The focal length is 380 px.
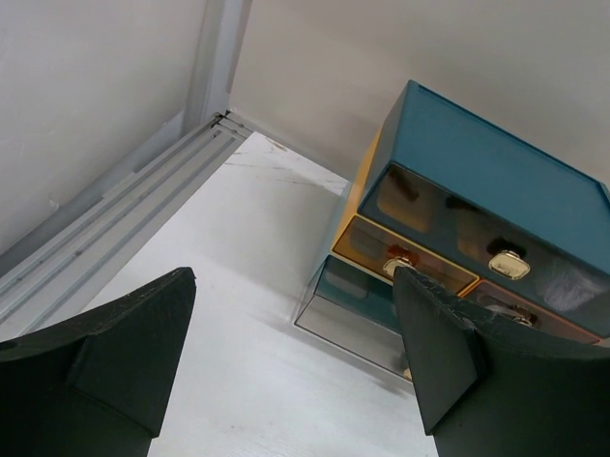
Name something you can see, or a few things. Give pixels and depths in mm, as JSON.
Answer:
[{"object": "rail", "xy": [120, 218], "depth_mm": 508}]

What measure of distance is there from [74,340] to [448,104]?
0.55 meters

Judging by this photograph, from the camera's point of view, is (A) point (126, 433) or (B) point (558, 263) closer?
(A) point (126, 433)

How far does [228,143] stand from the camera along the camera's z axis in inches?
27.30

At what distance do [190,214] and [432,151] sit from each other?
1.087 feet

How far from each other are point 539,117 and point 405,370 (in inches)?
17.37

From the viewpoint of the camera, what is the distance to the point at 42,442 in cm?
6.7

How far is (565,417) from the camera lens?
0.181 feet

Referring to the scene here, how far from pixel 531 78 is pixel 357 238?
38.1cm

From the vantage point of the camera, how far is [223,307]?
459mm

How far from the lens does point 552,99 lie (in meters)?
0.57

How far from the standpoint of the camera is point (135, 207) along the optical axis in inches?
20.77

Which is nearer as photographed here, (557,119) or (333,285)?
(333,285)

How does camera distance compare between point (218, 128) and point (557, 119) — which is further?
point (218, 128)

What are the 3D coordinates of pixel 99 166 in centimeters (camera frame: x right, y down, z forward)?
(-31.7, -9.5, 58.0)

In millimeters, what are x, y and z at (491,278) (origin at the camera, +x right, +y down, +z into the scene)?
(209, 56, 419)

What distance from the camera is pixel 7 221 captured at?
0.44 metres

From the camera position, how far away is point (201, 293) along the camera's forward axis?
460 mm
